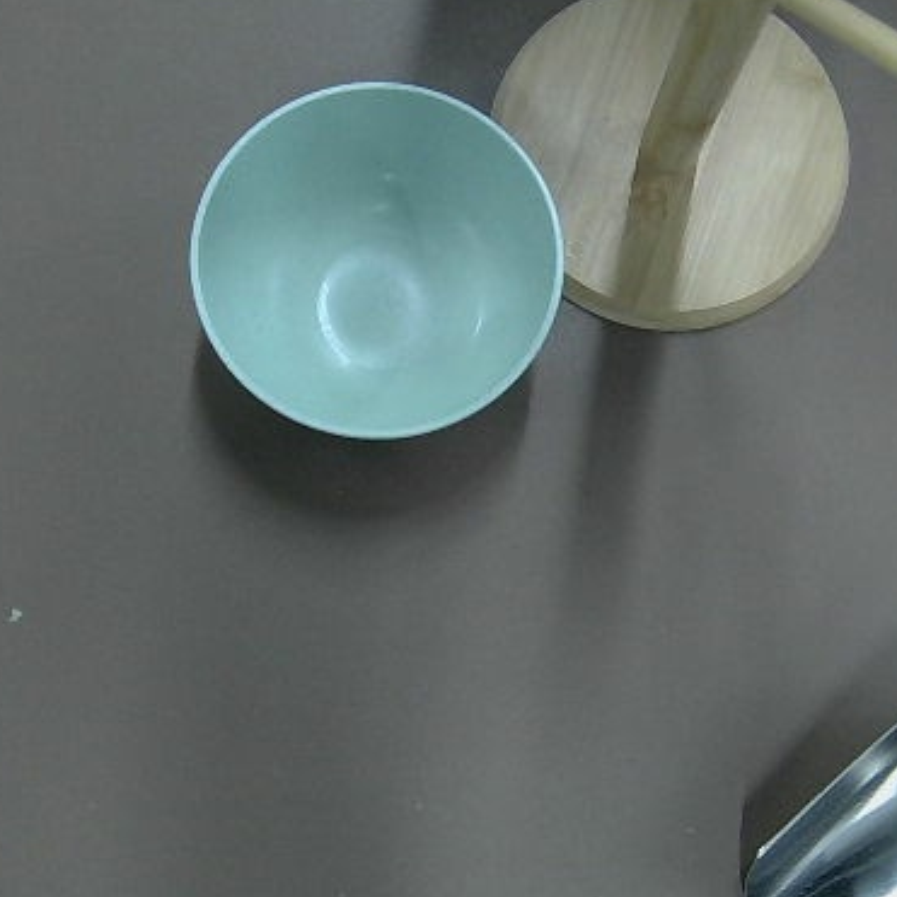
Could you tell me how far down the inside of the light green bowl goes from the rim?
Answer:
4.5 cm
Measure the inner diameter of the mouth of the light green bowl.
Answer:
12.5 cm
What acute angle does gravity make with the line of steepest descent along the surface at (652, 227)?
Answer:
87°
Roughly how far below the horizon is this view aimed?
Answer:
78°
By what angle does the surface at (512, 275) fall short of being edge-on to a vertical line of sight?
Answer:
35°
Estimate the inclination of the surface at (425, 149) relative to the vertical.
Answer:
34°
